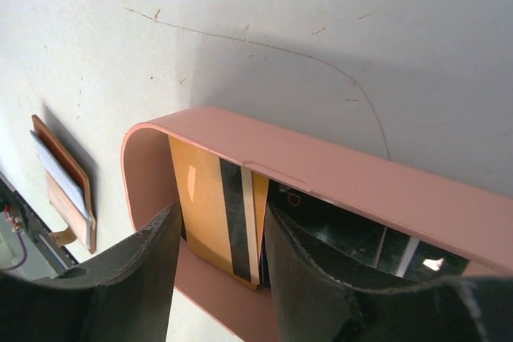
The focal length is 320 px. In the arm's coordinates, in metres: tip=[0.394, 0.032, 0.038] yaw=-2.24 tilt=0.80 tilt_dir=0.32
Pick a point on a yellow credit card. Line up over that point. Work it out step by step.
Yellow credit card: at (206, 197)
Spot straight below the gripper: (234, 202)
Error right in the image: about -0.018 m
Error up in the image: about -0.004 m
Image right, in the arm's axes = (cos(yaw), sin(yaw)) = (cos(-2.24), sin(-2.24)) = (-0.620, -0.784)
Image up, in the arm's axes = (-sin(yaw), cos(yaw)) = (0.784, -0.620)
Move = error right * image right + error up * image up = -0.018 * (-0.620, -0.784) + (-0.004) * (0.784, -0.620) = (0.008, 0.017) m
Target = tip + move = (0.394, 0.032) + (0.008, 0.017) = (0.402, 0.049) m
Distance to move = sqrt(0.008^2 + 0.017^2) = 0.019 m
Lined up already (within 0.02 m)? 0.019 < 0.02, so yes
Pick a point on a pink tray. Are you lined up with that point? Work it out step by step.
Pink tray: at (352, 175)
Spot straight below the gripper: (234, 202)
Error right in the image: about 0.052 m
Error up in the image: about 0.034 m
Image right, in the arm's axes = (cos(yaw), sin(yaw)) = (cos(-2.24), sin(-2.24)) = (-0.620, -0.784)
Image up, in the arm's axes = (-sin(yaw), cos(yaw)) = (0.784, -0.620)
Move = error right * image right + error up * image up = 0.052 * (-0.620, -0.784) + 0.034 * (0.784, -0.620) = (-0.006, -0.062) m
Target = tip + move = (0.394, 0.032) + (-0.006, -0.062) = (0.388, -0.030) m
Distance to move = sqrt((-0.006)^2 + (-0.062)^2) = 0.062 m
Lined up (within 0.02 m)? 0.062 >= 0.02, so no
